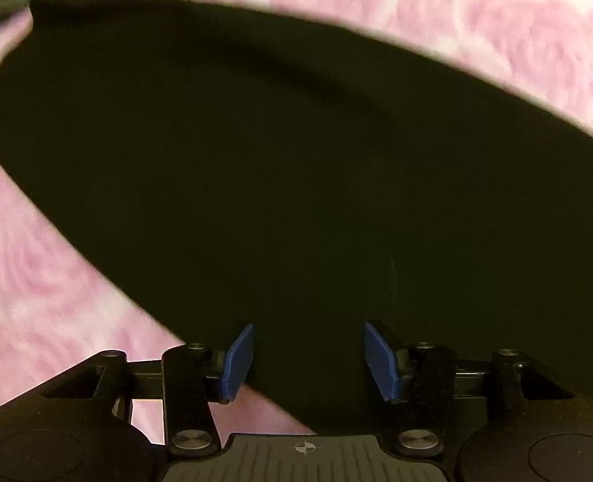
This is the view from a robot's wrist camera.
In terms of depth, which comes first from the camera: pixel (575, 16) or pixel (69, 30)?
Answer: pixel (575, 16)
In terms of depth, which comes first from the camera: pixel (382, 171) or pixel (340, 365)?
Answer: pixel (340, 365)
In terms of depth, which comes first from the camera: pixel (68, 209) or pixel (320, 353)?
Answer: pixel (320, 353)
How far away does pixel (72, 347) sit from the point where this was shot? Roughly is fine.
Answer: 19 cm
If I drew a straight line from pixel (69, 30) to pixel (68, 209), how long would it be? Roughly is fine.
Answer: 21 cm
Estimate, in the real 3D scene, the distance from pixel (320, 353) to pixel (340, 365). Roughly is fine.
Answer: 1 cm
